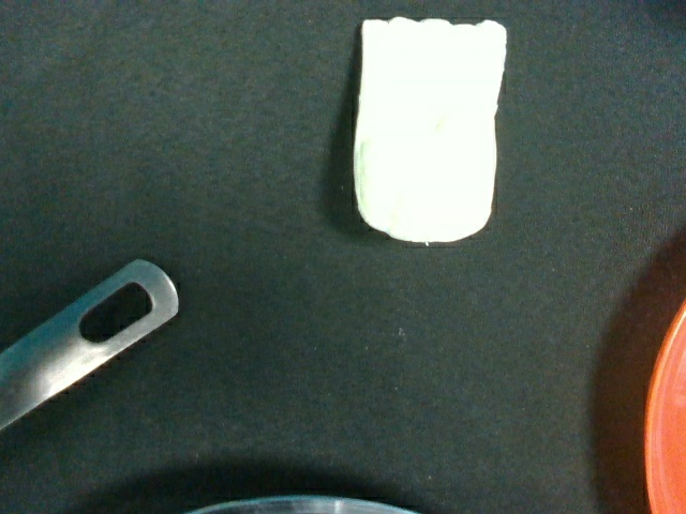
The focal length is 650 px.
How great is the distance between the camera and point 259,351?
23.1cm

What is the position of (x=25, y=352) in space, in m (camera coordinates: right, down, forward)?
(-0.107, 0.032, 0.220)

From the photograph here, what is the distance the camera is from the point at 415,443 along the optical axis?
230 millimetres

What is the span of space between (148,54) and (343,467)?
161 mm

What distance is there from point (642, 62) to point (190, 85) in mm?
157

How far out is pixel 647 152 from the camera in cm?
22.8

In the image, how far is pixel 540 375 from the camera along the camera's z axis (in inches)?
9.04

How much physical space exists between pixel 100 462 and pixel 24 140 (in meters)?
0.116

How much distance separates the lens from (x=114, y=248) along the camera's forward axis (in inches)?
9.11

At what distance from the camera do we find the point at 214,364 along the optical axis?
23.1 cm

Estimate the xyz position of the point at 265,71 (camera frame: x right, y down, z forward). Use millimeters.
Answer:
(-28, -66, 229)

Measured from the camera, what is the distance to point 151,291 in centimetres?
22.8

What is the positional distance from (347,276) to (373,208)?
0.035 meters

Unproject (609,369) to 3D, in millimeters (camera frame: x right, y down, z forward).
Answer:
(92, 39, 229)

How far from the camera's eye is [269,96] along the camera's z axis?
230 millimetres

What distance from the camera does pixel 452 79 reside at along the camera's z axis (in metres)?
0.220
